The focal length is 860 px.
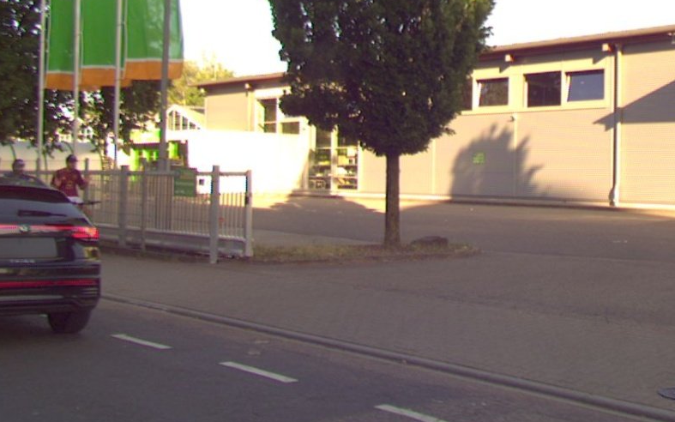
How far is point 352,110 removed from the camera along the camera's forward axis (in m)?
18.4

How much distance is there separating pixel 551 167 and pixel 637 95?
4.96 m

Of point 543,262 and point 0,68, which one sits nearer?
point 543,262

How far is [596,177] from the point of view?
32.8m

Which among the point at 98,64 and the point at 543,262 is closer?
the point at 543,262

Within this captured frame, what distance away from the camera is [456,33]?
16.5 meters

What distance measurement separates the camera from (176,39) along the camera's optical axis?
729 inches

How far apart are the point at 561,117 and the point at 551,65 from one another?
7.20 ft

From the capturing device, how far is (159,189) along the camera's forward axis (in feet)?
55.3

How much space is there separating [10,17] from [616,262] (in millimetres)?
18901

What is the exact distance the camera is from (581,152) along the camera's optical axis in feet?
109

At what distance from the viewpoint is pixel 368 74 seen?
52.2 ft

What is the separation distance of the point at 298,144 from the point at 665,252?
38.9 meters

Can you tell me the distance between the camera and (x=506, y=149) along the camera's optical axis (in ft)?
120

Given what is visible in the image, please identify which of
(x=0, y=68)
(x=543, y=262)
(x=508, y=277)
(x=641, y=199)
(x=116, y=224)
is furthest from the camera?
(x=641, y=199)

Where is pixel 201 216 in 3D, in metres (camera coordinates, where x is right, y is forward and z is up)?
(-2.23, 15.16, -0.07)

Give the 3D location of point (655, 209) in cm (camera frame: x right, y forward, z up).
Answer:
(1132, 2923, -3)

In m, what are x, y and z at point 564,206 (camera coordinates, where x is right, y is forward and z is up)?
(8.75, 32.10, 0.12)

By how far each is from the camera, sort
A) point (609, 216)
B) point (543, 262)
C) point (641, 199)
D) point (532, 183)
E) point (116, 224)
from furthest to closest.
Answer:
point (532, 183), point (641, 199), point (609, 216), point (543, 262), point (116, 224)

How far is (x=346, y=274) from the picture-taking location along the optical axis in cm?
1278

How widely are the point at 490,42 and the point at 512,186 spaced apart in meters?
18.6

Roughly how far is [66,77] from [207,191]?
27.2 feet
